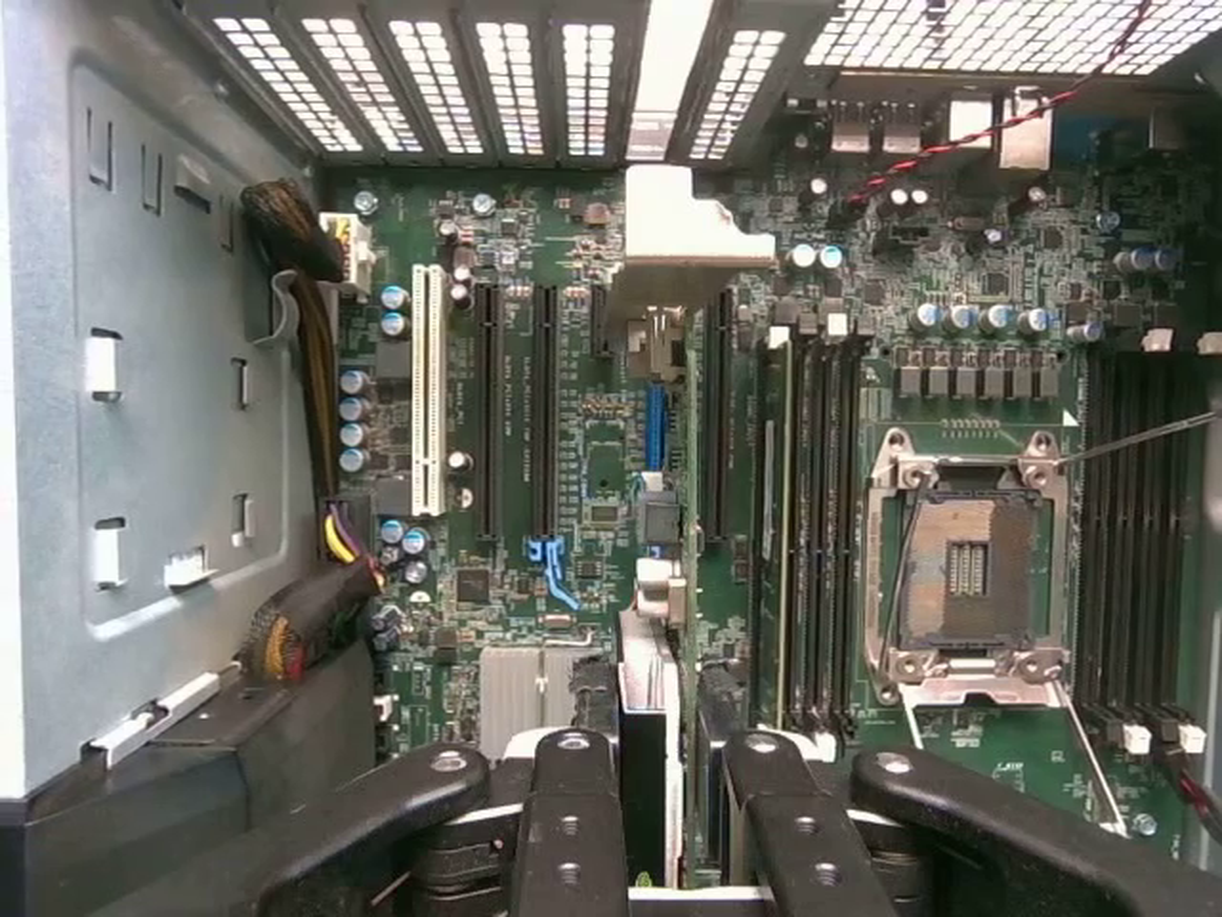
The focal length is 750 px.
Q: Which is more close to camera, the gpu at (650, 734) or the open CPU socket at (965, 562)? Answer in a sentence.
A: Checking the gpu at (650, 734) against the open CPU socket at (965, 562), the one with less depth is the gpu.
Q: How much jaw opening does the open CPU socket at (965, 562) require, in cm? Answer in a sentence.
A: The width across the open CPU socket at (965, 562) works out to 7.7 cm.
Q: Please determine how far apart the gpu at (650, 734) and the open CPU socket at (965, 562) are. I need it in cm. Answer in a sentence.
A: A string stretched from the gpu at (650, 734) to the open CPU socket at (965, 562) would measure 19.6 cm.
